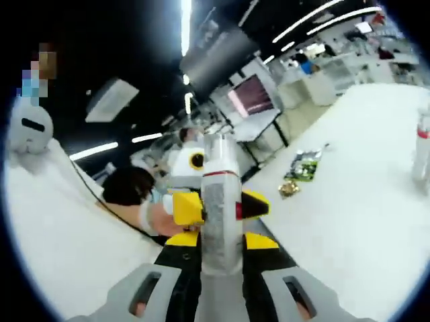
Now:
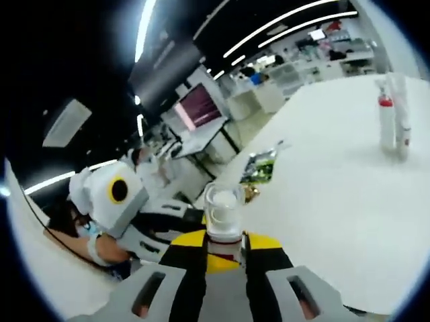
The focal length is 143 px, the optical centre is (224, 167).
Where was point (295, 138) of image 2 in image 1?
[340, 143]
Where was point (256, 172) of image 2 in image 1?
[300, 170]
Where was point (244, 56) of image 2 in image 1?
[293, 42]
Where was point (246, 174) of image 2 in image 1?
[291, 170]
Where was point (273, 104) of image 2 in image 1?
[324, 96]
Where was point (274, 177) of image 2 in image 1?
[315, 178]
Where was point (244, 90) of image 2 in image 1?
[296, 78]
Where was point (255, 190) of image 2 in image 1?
[296, 188]
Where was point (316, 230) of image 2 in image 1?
[337, 235]
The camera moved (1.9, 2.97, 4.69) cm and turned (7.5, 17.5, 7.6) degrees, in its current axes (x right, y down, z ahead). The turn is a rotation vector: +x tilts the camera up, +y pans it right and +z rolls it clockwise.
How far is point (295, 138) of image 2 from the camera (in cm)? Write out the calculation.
In image 1: (340, 143)
Lens distortion: too large to triangulate
Depth ≈ 45.2 cm
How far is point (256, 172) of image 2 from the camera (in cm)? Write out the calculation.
In image 1: (300, 170)
Lens distortion: too large to triangulate
Depth ≈ 44.0 cm
